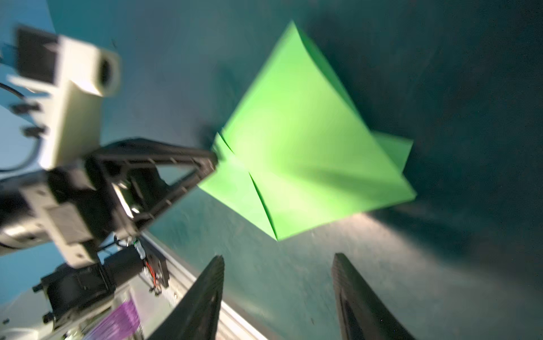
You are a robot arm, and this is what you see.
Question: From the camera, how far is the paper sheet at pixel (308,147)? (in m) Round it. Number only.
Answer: 0.12

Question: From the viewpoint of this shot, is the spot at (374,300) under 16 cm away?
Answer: Yes

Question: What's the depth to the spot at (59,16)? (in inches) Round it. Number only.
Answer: 16

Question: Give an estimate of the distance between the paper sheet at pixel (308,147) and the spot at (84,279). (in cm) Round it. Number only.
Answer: 45

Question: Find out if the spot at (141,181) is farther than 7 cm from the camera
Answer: Yes

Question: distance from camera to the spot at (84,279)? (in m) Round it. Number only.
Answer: 0.33

